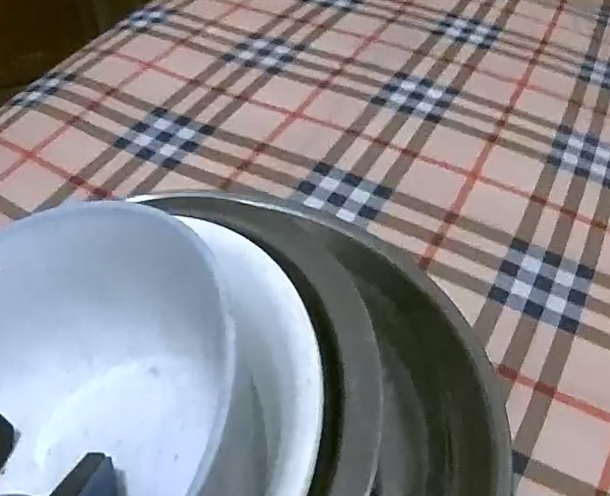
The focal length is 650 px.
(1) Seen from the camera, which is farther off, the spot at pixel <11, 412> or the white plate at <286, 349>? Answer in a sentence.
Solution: Given the spot at pixel <11, 412> and the white plate at <286, 349>, the farther one from the lens is the spot at pixel <11, 412>.
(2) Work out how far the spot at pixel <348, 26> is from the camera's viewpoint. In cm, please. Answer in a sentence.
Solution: Along the camera's viewing axis, the spot at pixel <348, 26> is 42.2 cm out.
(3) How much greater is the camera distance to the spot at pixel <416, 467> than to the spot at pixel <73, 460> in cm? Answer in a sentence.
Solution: The spot at pixel <416, 467> is farther from the camera than the spot at pixel <73, 460> by 3.6 cm.
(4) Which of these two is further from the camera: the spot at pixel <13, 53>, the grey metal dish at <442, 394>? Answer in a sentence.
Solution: Checking the spot at pixel <13, 53> against the grey metal dish at <442, 394>, the farther from the camera turns out to be the spot at pixel <13, 53>.
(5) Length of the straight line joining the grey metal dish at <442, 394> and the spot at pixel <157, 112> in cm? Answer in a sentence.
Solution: The estimated distance from the spot at pixel <157, 112> to the grey metal dish at <442, 394> is 22.7 cm.
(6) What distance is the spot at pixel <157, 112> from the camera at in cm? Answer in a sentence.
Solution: From the viewpoint of this photo, the spot at pixel <157, 112> is 35.1 cm away.
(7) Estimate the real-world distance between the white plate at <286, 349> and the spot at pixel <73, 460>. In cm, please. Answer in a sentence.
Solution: A string stretched from the white plate at <286, 349> to the spot at pixel <73, 460> would measure 7.4 cm.
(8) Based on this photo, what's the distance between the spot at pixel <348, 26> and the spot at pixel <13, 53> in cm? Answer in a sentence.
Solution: In the real scene, the spot at pixel <348, 26> and the spot at pixel <13, 53> are separated by 79.6 cm, point to point.
